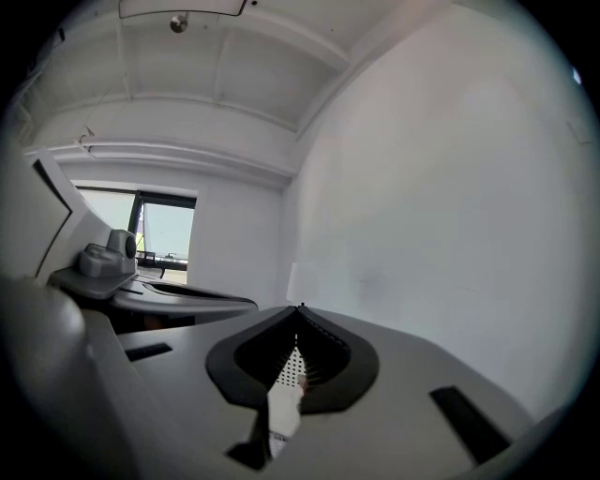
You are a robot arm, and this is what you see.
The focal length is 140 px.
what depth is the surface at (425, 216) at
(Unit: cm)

43.5 cm

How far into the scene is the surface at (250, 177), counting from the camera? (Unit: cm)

158.1 cm

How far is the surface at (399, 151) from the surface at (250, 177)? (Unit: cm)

153.6 cm

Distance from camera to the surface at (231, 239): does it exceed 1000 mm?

yes

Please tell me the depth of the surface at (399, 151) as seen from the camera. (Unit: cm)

52.1 cm

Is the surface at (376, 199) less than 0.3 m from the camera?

no

